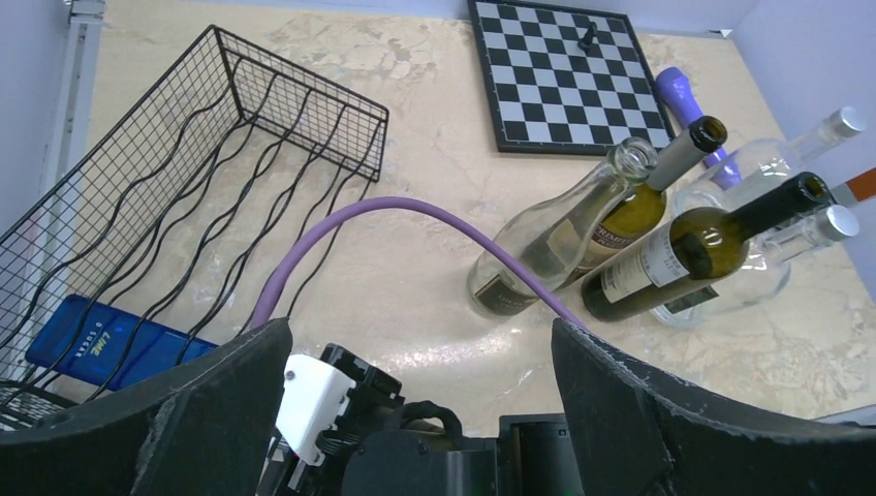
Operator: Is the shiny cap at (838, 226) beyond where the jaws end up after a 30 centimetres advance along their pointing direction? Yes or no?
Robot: No
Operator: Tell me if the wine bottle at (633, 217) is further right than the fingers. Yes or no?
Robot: Yes
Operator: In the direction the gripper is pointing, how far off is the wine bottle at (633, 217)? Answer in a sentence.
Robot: In the pointing direction, the distance still to close between the jaws and the wine bottle at (633, 217) is 0.219 metres.
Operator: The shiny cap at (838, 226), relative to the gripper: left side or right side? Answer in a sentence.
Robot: To reach the shiny cap at (838, 226), the hand has to go right.
